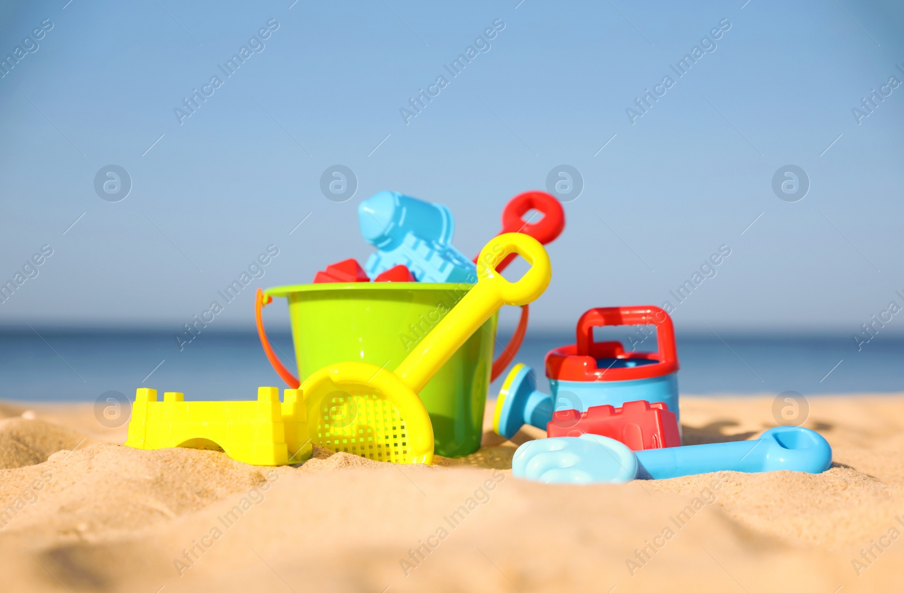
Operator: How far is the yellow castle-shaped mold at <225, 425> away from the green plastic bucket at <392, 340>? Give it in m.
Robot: Around 0.141 m.
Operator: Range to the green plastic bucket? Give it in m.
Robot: Around 0.609 m.
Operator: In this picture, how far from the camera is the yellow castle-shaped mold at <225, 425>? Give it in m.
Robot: Around 0.518 m.
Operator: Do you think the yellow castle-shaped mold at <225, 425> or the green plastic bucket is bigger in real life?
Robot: The green plastic bucket.
